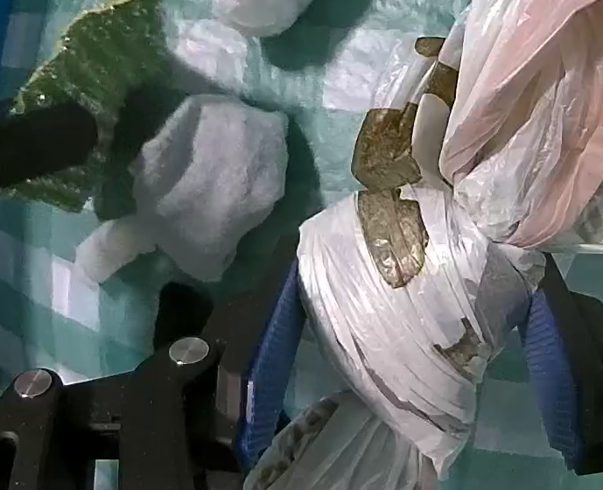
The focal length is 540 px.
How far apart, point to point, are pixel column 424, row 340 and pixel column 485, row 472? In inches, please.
5 inches
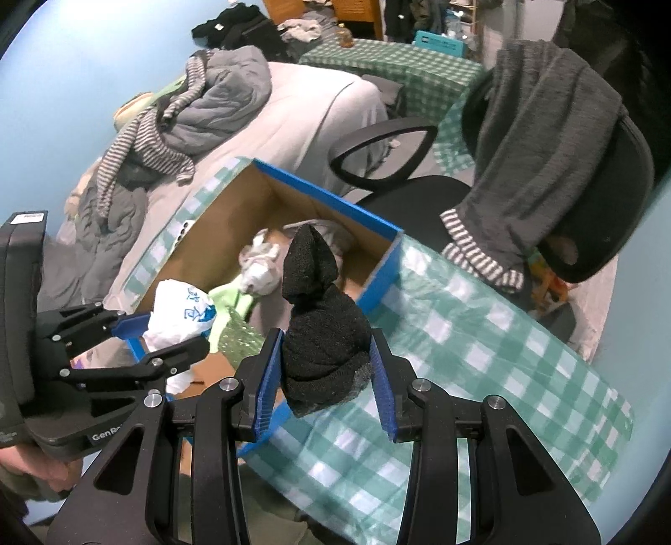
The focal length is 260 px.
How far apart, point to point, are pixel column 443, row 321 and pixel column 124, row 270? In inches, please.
45 inches
